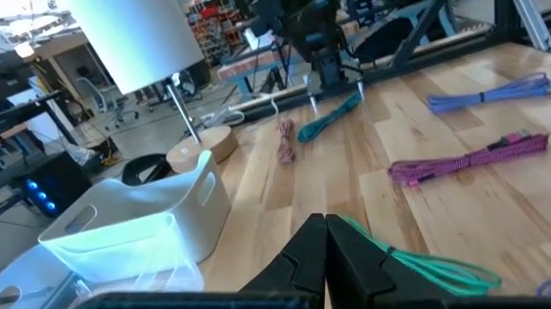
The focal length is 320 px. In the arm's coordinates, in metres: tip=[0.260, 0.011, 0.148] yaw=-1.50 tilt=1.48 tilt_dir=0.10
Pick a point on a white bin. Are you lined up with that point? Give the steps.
White bin: at (128, 228)
Where the gripper would land if lowered straight down: below the image
Offset right in the image ~ -0.216 m
Offset up in the image ~ 0.181 m
Image right, in the arm's axes = (cos(yaw), sin(yaw)) = (cos(-1.50), sin(-1.50)) = (0.071, -0.997)
Image up, in the arm's axes = (-sin(yaw), cos(yaw)) = (0.997, 0.071)
Move = offset right * image right + offset up * image up = -0.216 * (0.071, -0.997) + 0.181 * (0.997, 0.071) = (0.165, 0.228) m
New position = tip + move = (0.260, 0.011) + (0.165, 0.228) = (0.425, 0.239) m
Distance to move = sqrt(0.165**2 + 0.228**2) = 0.281 m
Lined up (within 0.02 m)? 0.281 >= 0.02, so no
